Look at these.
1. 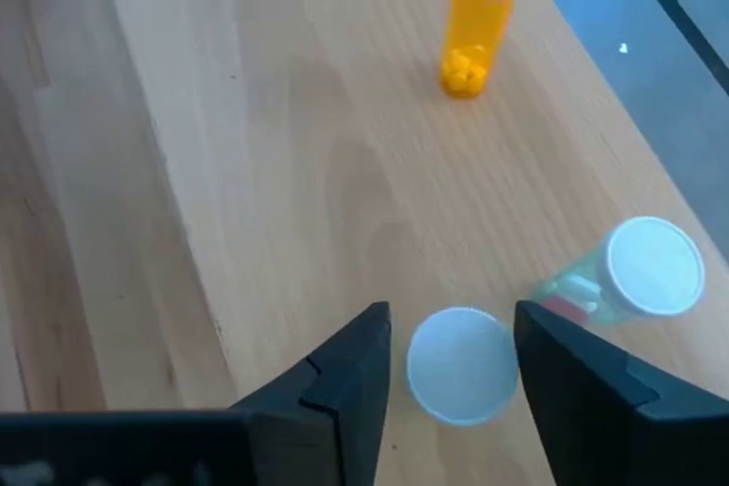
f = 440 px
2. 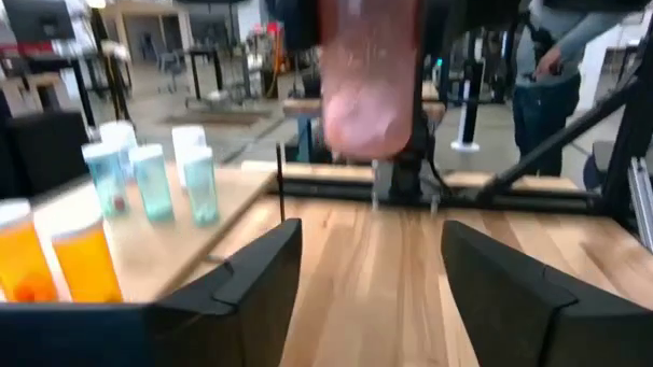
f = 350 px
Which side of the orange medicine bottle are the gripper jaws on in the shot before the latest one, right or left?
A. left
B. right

A

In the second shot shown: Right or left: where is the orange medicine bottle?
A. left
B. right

A

